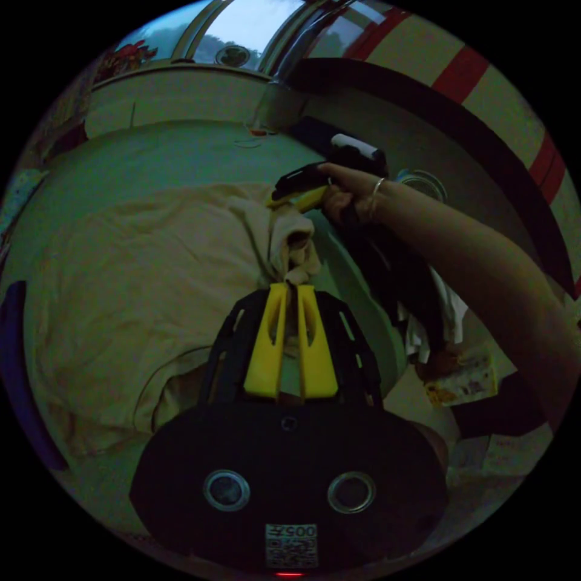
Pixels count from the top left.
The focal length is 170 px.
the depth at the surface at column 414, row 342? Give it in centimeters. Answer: 50.1 centimeters
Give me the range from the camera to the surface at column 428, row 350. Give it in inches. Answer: 19.2 inches
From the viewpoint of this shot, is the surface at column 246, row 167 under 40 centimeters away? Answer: No
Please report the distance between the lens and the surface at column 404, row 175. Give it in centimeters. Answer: 84.2 centimeters
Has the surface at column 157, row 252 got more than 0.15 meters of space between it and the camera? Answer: Yes
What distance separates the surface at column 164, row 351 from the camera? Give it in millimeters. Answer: 246 millimeters
